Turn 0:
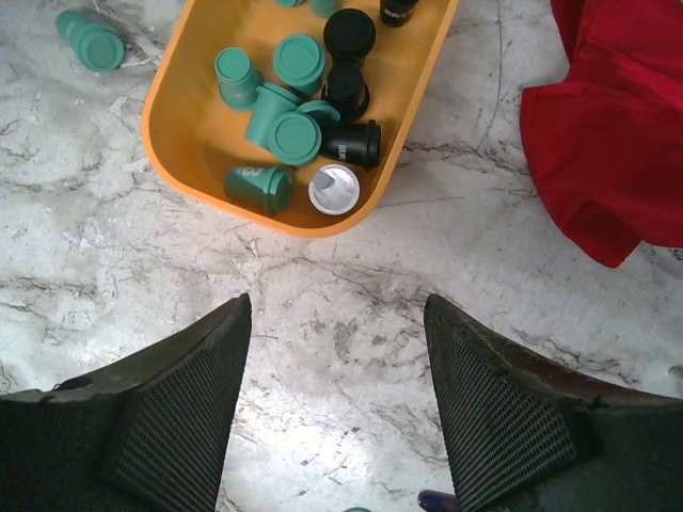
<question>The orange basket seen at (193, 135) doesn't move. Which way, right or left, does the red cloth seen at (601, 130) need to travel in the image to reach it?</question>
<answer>Left</answer>
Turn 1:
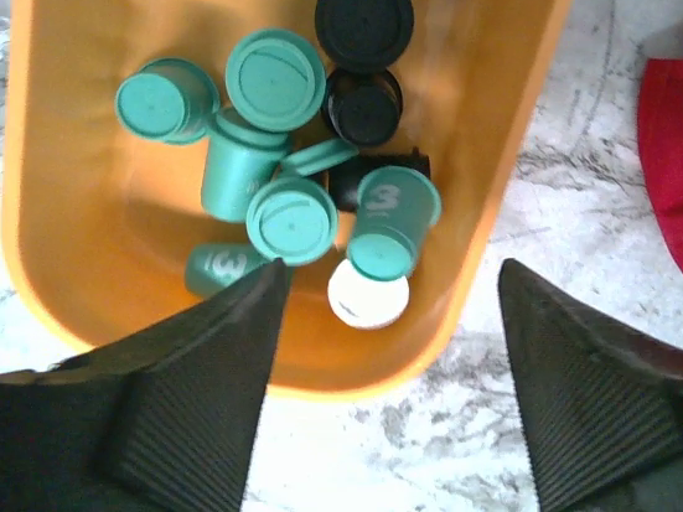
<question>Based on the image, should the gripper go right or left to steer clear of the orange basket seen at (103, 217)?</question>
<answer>Right</answer>
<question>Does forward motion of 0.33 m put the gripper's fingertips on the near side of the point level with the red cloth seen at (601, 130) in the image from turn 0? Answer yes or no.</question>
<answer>No</answer>
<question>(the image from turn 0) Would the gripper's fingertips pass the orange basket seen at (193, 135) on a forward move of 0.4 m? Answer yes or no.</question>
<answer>Yes</answer>
